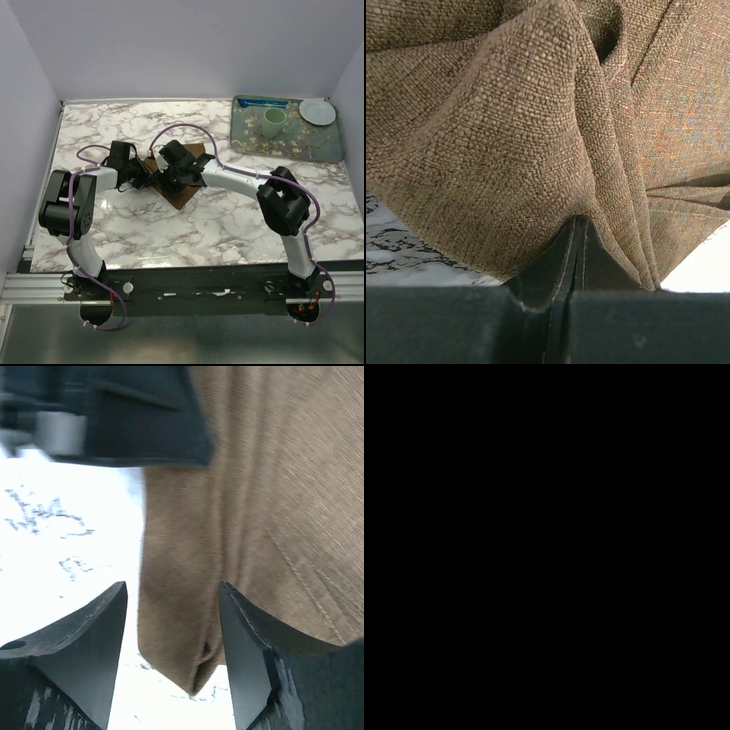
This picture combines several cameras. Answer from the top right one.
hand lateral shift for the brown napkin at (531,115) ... left by 1.0 centimetres
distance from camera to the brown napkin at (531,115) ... 8.8 centimetres
